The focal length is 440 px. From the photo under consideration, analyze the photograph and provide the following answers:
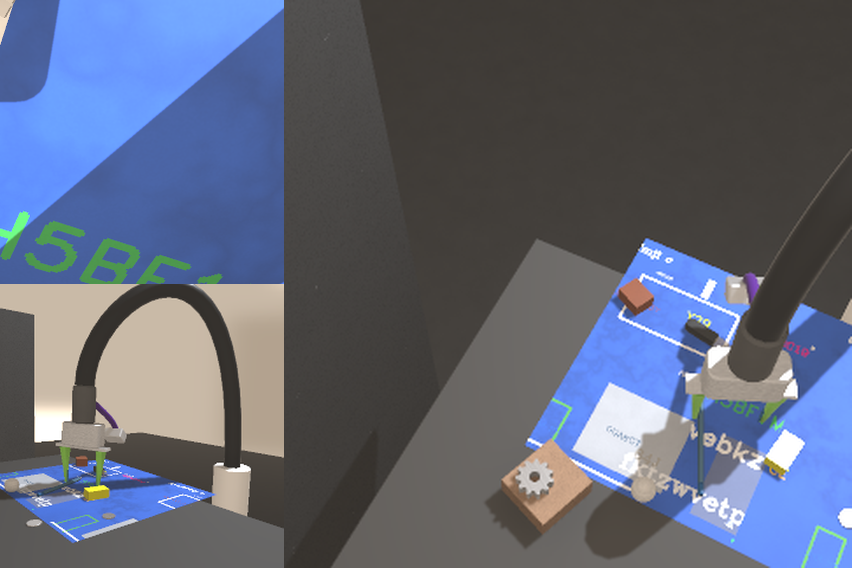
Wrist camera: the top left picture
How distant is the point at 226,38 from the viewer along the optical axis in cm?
8.8

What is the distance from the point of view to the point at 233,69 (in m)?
0.091

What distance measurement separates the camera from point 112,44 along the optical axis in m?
0.086

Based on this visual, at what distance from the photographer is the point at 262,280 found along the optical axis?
0.410 feet
